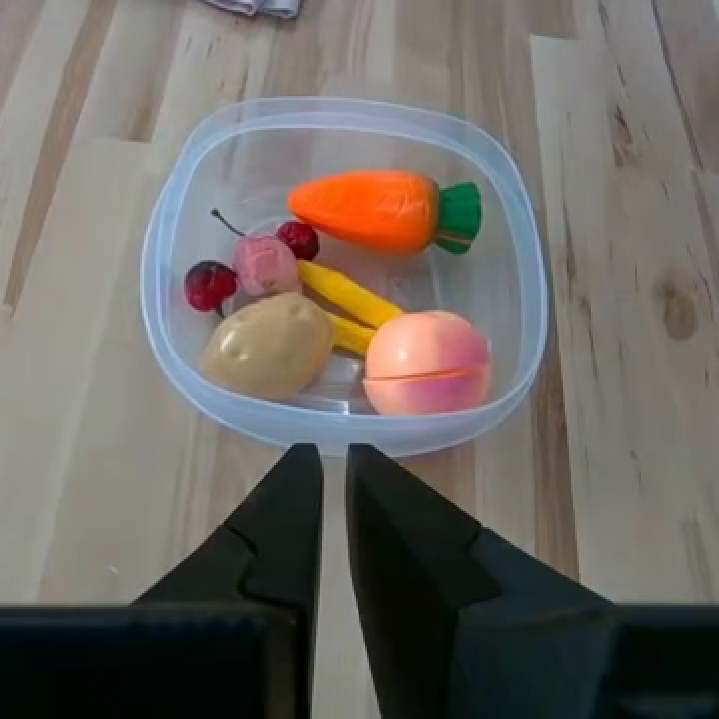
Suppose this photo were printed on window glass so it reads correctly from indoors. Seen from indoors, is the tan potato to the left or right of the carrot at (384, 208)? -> left
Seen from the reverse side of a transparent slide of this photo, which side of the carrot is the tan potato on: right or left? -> right
